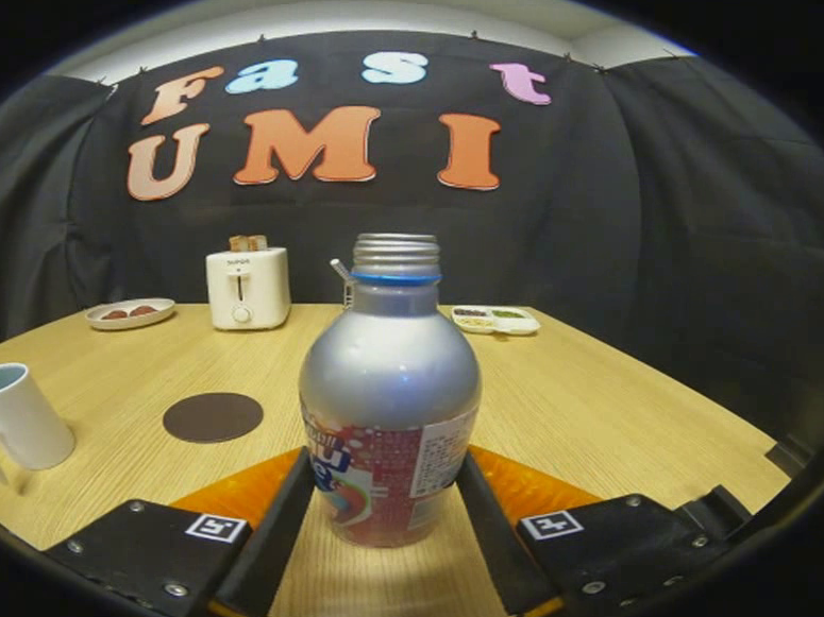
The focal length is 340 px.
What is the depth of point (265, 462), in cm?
13.1
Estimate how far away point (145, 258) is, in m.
0.822
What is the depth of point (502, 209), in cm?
75.2
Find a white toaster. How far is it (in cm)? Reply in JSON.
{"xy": [249, 287], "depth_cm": 52.8}
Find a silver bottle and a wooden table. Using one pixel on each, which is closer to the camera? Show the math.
Silver bottle: pixel (387, 381), depth ≈ 10.2 cm
Wooden table: pixel (600, 405), depth ≈ 29.3 cm
Depths: 10.2 < 29.3
Closer to the camera: silver bottle
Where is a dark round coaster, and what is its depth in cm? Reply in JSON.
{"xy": [213, 417], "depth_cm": 28.3}
